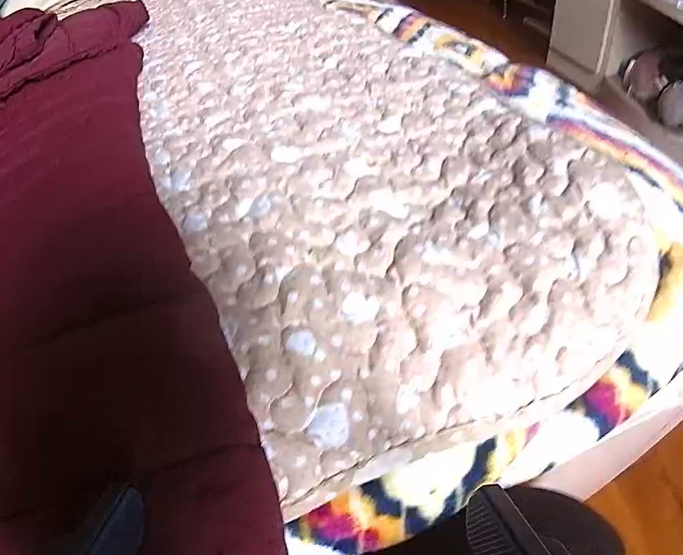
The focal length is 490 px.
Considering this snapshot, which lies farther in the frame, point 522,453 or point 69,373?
point 522,453

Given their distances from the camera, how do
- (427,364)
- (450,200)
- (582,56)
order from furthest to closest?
(582,56) > (450,200) > (427,364)

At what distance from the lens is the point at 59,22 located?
350 millimetres

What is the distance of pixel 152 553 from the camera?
0.104 m

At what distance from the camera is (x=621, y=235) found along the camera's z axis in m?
0.177

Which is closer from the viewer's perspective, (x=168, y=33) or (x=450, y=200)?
(x=450, y=200)

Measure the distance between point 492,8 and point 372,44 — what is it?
2.415 m

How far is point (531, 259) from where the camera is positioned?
17.6 centimetres

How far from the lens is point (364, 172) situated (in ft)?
0.707

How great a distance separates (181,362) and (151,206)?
0.222 ft

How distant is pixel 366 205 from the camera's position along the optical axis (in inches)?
7.88

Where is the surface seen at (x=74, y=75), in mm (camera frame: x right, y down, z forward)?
(-190, -158, 296)

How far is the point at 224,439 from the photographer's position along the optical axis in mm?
124

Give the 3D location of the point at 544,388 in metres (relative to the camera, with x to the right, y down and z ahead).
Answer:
(0.072, 0.037, 0.158)

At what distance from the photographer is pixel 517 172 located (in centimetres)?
20.7

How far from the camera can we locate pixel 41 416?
0.119 meters

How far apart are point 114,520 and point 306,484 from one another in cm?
7.4

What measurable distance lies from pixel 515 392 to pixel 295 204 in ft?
0.371

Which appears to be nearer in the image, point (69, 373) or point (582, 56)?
point (69, 373)

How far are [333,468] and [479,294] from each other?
8.0cm

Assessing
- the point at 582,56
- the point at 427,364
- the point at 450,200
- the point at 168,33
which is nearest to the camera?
the point at 427,364

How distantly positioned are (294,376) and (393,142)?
0.438 ft

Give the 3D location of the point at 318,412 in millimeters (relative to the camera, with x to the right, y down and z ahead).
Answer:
(-7, 43, 149)
